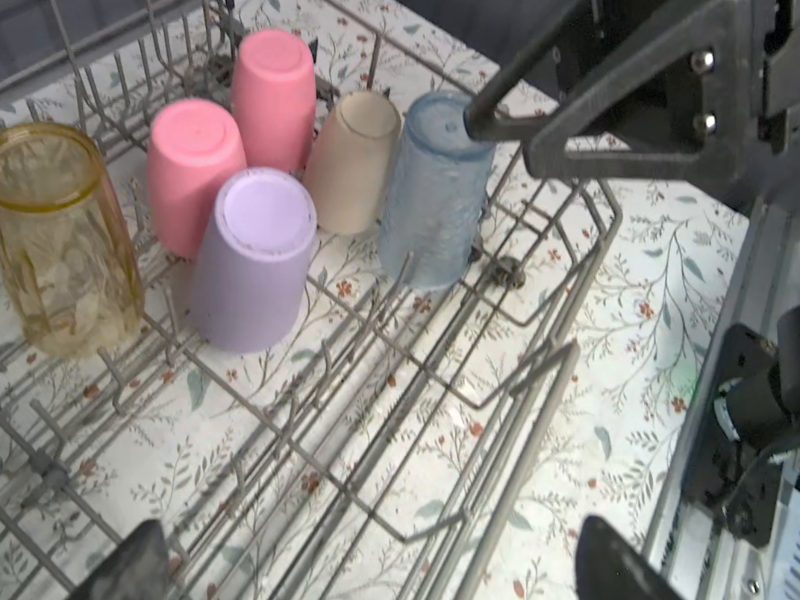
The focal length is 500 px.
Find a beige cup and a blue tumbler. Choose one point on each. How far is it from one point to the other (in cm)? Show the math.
Beige cup: pixel (348, 170), depth ≈ 39.7 cm
Blue tumbler: pixel (442, 163), depth ≈ 33.6 cm
Difference in the image plane ≈ 6.6 cm
Depth difference = 39.7 − 33.6 = 6.1 cm
Total distance = √(difference in the image plane² + depth difference²) = √(6.6² + 6.1²) = 9.0 cm
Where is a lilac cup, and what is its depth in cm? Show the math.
Pixel: (258, 248)
Edge pixels: (201, 247), (306, 274)
Span in the image = √((306 − 201)² + (274 − 247)²) = 108 px
Real span ≈ 6.6 cm
Distance from the camera = focal length × real span / span in the image = 500 × 6.6 / 108 = 30.6 cm
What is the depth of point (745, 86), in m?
0.17
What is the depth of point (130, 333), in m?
0.38
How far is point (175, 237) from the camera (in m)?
0.39
